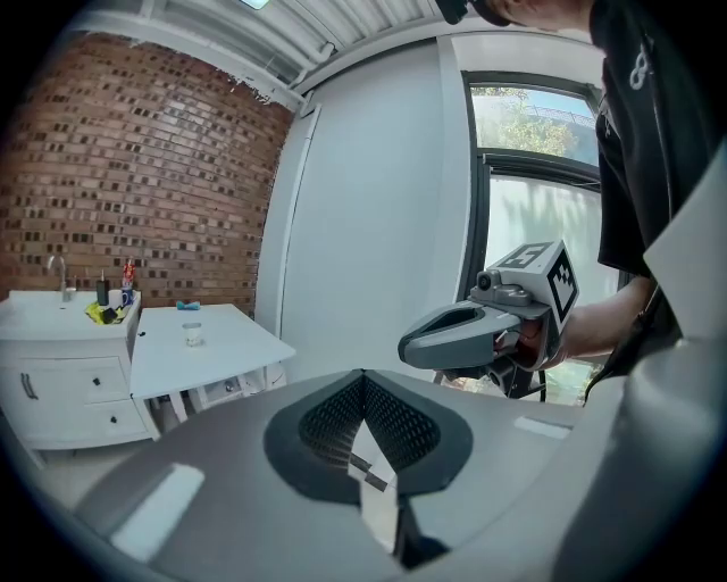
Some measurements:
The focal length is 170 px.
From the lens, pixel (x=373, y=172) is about 73.2 cm away.
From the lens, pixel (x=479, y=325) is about 12.5 cm away.
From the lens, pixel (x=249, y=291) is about 123.1 cm away.
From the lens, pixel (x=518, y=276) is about 13.7 cm away.
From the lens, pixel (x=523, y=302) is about 12.5 cm away.
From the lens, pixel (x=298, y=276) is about 98.6 cm away.
